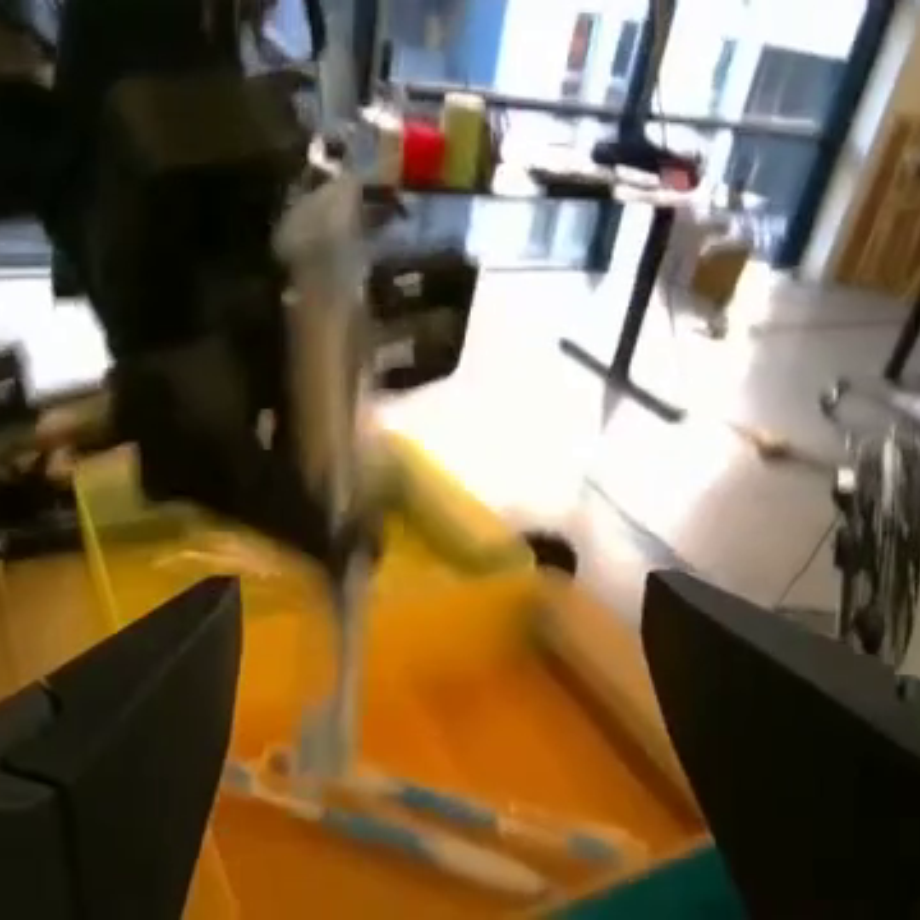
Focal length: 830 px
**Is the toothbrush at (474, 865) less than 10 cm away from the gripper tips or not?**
no

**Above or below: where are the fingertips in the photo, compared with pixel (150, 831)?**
above

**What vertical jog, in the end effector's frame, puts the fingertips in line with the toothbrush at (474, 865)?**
25.5 cm down

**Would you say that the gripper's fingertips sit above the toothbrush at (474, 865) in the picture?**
yes

